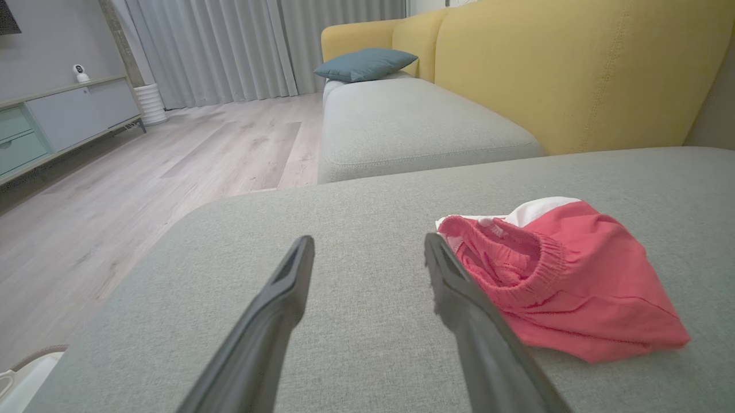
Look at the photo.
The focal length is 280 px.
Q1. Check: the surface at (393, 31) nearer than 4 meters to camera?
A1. Yes.

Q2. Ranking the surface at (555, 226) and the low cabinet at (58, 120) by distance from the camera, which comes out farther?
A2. the low cabinet at (58, 120)

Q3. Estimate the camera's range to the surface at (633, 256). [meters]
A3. Close to 0.215 meters.

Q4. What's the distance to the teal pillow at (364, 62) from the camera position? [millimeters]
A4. It's 1601 millimeters away.

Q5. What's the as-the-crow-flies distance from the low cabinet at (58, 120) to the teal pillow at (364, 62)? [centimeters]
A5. Best guess: 200.6 centimeters.

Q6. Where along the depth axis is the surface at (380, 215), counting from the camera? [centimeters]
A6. Looks like 36.7 centimeters.

